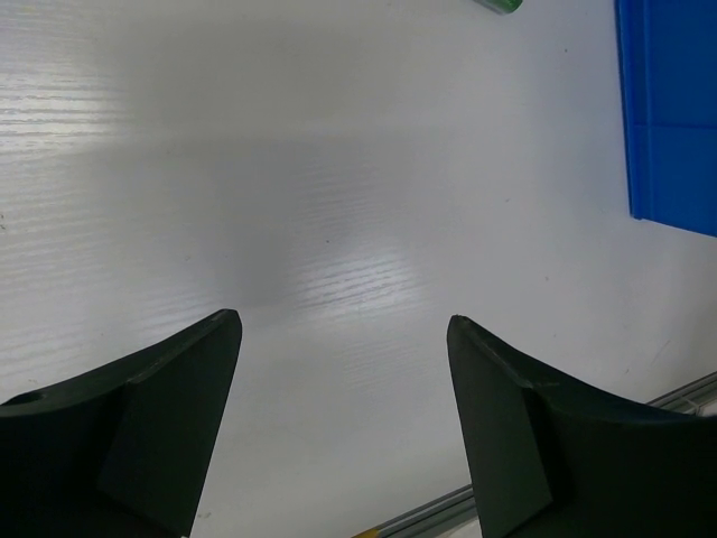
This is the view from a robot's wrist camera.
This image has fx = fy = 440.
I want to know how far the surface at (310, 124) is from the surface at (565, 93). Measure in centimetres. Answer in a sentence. The direct distance between the surface at (310, 124) and the surface at (565, 93) works out to 18.5 centimetres.
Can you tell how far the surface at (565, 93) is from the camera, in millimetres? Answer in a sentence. The camera sees the surface at (565, 93) at a depth of 300 millimetres.
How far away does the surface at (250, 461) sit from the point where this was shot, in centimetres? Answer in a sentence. The surface at (250, 461) appears at a camera distance of 29.0 centimetres.
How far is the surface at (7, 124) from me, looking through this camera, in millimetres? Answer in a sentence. The distance between the lens and the surface at (7, 124) is 180 millimetres.
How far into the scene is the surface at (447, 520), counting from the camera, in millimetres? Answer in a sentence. In camera coordinates, the surface at (447, 520) has a depth of 405 millimetres.
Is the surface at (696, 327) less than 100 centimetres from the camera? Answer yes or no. Yes.
